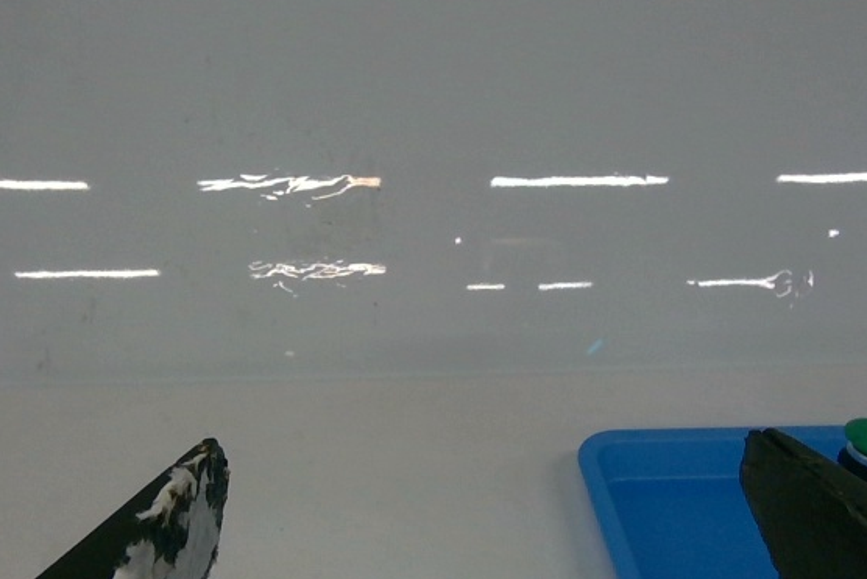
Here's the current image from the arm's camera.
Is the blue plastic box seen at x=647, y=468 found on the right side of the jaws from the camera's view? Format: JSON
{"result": true}
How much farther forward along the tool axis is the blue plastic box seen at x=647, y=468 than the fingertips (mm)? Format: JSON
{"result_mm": 273}
